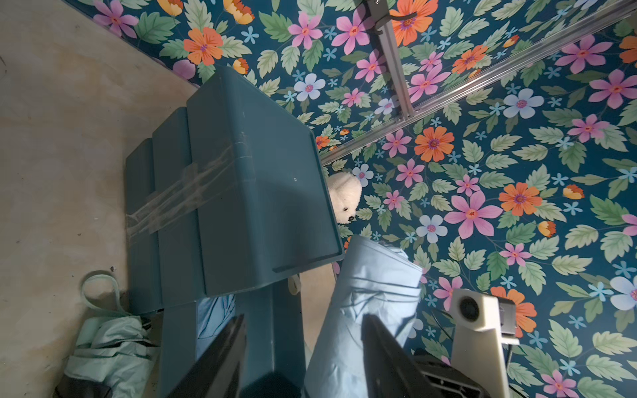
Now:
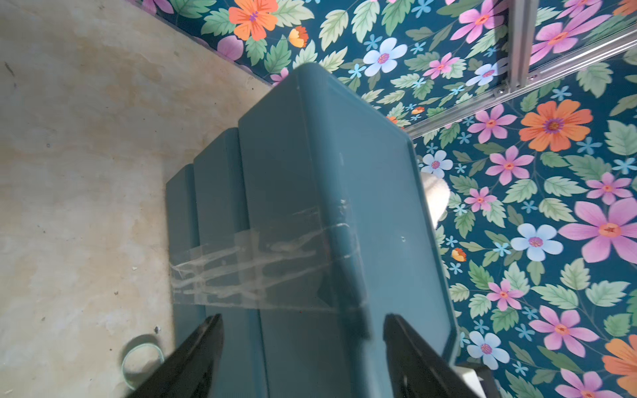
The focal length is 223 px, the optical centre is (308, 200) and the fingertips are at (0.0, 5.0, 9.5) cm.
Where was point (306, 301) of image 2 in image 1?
[223, 187]
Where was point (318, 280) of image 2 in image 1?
[228, 173]
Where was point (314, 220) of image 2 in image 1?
[228, 142]
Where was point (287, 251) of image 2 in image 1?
[214, 165]
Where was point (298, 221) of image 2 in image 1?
[220, 145]
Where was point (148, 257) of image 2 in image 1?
[107, 212]
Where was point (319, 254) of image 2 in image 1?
[229, 159]
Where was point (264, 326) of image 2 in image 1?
[200, 220]
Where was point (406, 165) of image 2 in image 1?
[307, 143]
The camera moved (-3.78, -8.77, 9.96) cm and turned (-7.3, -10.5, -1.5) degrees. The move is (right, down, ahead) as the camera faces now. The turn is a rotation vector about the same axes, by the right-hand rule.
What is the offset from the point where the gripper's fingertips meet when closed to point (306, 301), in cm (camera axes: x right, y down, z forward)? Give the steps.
In image 1: (223, 187)
Lens distortion: small
Corrected for the turn = (223, 187) rotated by (7.3, 10.5, 1.5) degrees = (267, 158)
Parallax in y = 158 − 301 = -143 px
Pixels from centre = 158 − 200 = -42 px
Depth = (focal length × move down − pixels from centre × move ahead) / parallax = (223 × (-8.77) − (-42) × 9.96) / (-143) = (-1955.71 − (-418.32)) / (-143) = -1537.39 / (-143) = 10.8 cm
Right of the camera ≈ -0.1 cm
Down from the camera ≈ 4.6 cm
From the fingertips = (right, down, depth) − fingertips = (-0.1, 4.6, 10.8) − (0.0, 5.0, 9.5) = (-0.1, -0.4, 1.3) cm
If I closed now, would that point be between the fingertips? maybe
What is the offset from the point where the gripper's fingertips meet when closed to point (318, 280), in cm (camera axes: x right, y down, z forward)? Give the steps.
In image 1: (228, 173)
Lens distortion: small
Corrected for the turn = (228, 173) rotated by (7.3, 10.5, 1.5) degrees = (272, 144)
Parallax in y = 144 − 280 = -136 px
Pixels from centre = 144 − 200 = -56 px
Depth = (focal length × move down − pixels from centre × move ahead) / parallax = (223 × (-8.77) − (-56) × 9.96) / (-136) = (-1955.71 − (-557.76)) / (-136) = -1397.95 / (-136) = 10.3 cm
Right of the camera ≈ 0.5 cm
Down from the camera ≈ 3.4 cm
From the fingertips = (right, down, depth) − fingertips = (0.5, 3.4, 10.3) − (0.0, 5.0, 9.5) = (0.5, -1.6, 0.8) cm
If I closed now, would that point be between the fingertips? maybe
